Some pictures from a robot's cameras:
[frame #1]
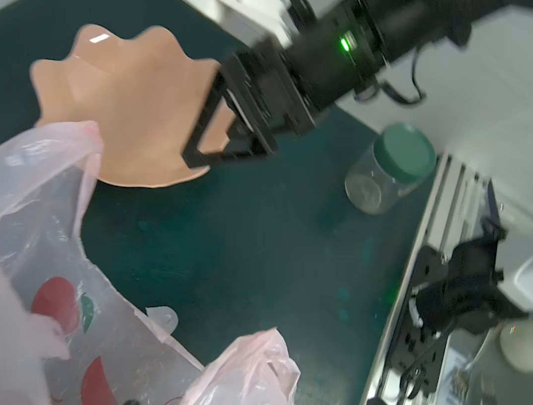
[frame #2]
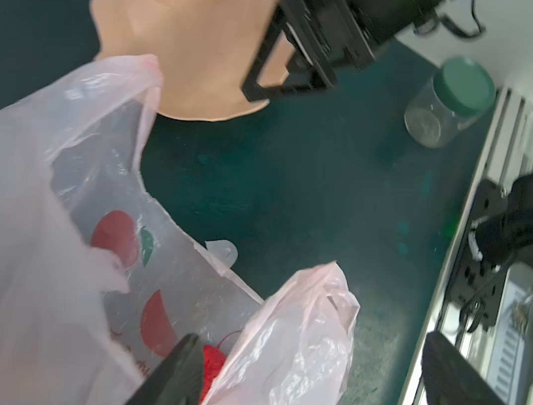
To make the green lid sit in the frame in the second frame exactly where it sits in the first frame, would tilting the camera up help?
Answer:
yes
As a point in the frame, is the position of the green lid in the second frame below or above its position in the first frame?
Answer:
above
